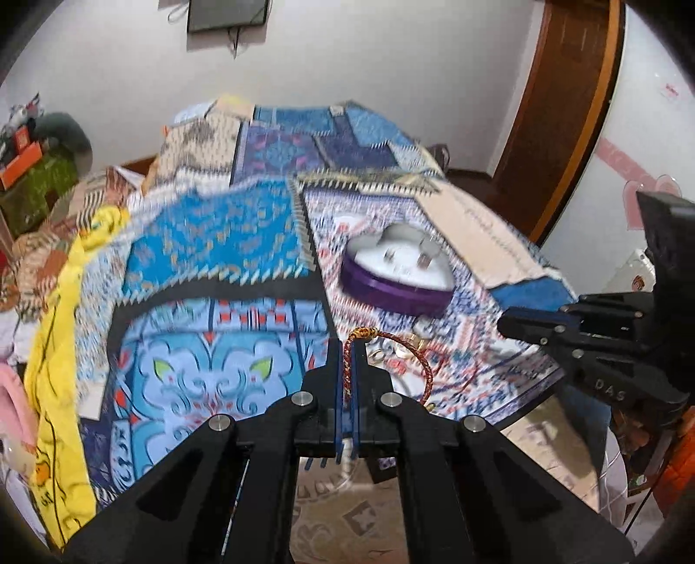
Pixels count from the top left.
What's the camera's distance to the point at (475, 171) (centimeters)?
201.2 centimeters
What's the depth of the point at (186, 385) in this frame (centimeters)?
15.0 centimeters
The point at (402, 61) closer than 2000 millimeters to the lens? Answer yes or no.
yes
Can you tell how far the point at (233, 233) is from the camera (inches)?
10.8 inches
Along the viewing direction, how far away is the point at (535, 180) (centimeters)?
152.0 centimeters
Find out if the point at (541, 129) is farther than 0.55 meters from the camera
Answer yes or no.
yes
